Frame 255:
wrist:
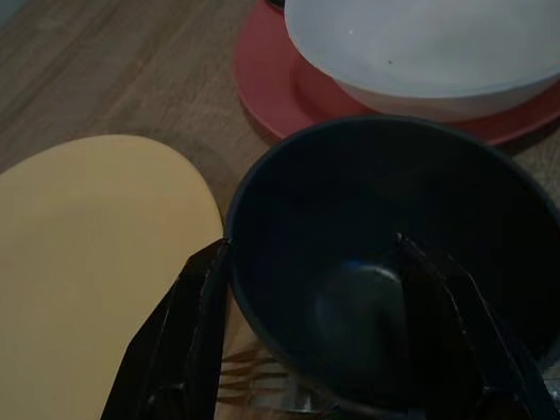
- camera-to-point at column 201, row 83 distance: 11 inches
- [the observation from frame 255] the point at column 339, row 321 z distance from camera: 6 inches
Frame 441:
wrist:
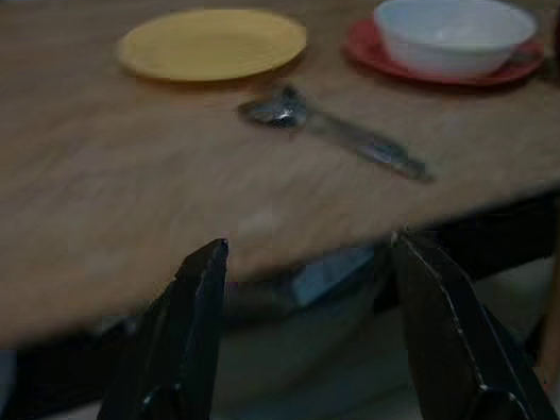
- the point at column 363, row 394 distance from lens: 34 inches
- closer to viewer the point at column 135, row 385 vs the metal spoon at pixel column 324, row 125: the point at column 135, row 385
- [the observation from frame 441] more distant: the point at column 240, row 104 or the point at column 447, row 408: the point at column 240, row 104
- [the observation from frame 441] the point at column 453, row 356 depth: 3 inches
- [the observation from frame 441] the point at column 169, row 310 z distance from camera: 3 inches
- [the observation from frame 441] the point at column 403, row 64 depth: 16 inches
